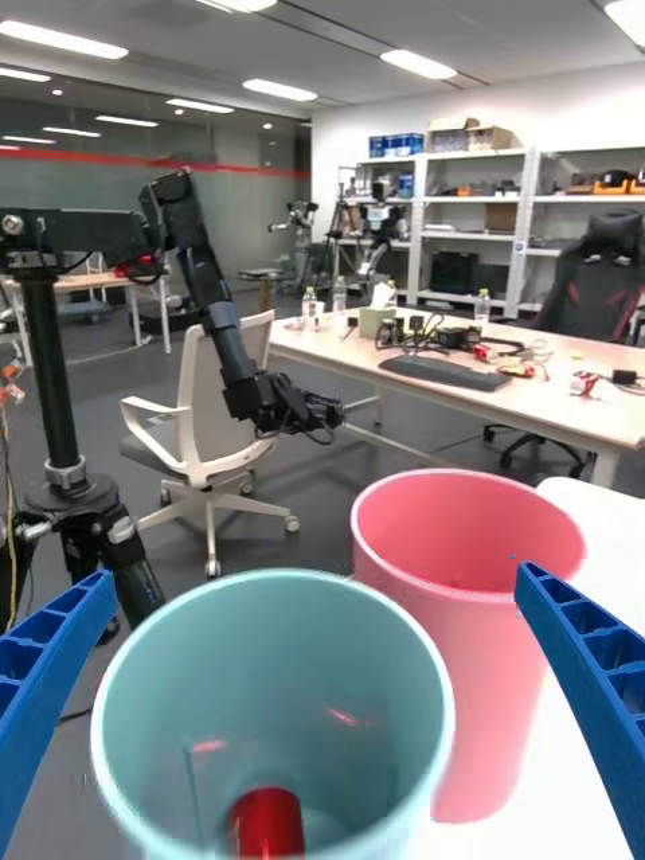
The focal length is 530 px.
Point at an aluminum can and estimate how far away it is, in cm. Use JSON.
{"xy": [266, 823], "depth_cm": 31.2}
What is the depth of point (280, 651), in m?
0.33
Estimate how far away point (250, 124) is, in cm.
741.3
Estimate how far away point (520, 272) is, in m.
6.51
